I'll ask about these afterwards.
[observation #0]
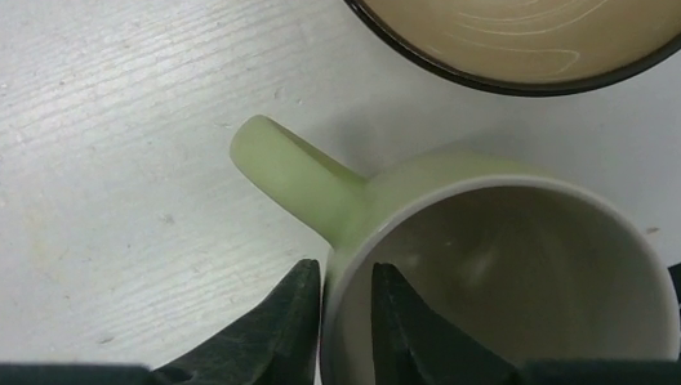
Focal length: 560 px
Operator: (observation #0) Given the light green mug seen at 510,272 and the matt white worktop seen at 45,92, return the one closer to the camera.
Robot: light green mug
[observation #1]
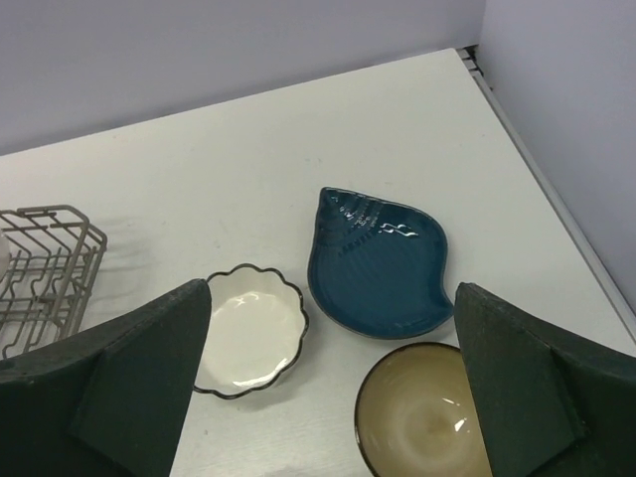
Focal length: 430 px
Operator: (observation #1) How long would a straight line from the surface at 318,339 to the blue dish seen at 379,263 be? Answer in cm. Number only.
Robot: 10.7
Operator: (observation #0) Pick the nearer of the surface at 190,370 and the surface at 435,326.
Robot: surface at 190,370
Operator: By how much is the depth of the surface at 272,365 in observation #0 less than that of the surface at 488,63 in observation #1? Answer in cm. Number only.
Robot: 60.6
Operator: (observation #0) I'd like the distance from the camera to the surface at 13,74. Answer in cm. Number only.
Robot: 20.6
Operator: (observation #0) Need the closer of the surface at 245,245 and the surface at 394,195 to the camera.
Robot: surface at 394,195
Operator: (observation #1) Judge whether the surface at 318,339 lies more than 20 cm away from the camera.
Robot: Yes
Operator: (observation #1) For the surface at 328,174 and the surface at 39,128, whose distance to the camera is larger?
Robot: surface at 39,128
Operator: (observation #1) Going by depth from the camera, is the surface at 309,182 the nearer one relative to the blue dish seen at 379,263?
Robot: No
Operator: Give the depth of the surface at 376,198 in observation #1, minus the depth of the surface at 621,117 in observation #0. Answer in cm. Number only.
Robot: 29.9
